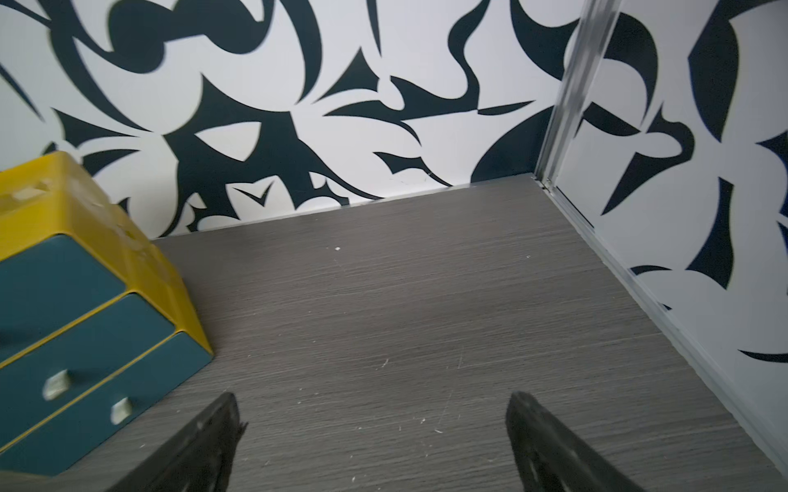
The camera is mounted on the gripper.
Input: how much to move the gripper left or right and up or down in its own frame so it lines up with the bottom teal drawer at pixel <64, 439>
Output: 341 millimetres to the left; 216 millimetres down
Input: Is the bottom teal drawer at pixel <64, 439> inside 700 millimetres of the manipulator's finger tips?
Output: Yes
